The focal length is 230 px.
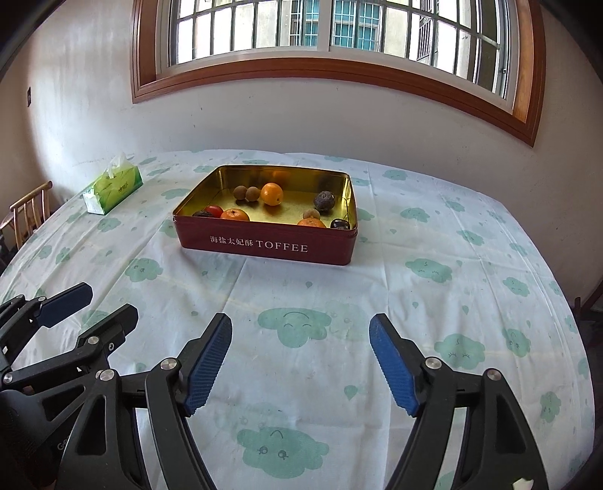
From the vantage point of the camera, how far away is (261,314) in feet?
0.740

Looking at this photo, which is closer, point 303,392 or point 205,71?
point 303,392

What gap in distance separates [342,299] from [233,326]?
0.379 feet

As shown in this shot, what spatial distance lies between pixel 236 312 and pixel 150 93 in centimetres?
94.5

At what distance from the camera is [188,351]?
7.9 cm

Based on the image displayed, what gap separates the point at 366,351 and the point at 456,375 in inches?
5.62

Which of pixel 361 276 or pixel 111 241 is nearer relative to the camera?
pixel 361 276

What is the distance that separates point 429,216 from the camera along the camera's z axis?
0.387 metres

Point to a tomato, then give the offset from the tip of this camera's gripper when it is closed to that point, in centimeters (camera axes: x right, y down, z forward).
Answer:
(214, 210), offset (-12.7, -10.2, 18.5)

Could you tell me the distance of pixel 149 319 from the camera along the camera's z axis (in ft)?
0.675

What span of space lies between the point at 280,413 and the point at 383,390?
0.293ft

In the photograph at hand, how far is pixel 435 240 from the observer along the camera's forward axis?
331mm

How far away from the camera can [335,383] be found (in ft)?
0.575

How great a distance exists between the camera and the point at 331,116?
0.601m

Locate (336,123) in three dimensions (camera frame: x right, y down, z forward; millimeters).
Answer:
(107, -398, 613)

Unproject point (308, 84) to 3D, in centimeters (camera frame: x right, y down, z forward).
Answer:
(2.0, -50.6, 54.8)

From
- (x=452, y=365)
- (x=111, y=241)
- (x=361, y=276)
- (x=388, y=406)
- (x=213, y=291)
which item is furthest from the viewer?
(x=111, y=241)

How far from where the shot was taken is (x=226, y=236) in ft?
0.890
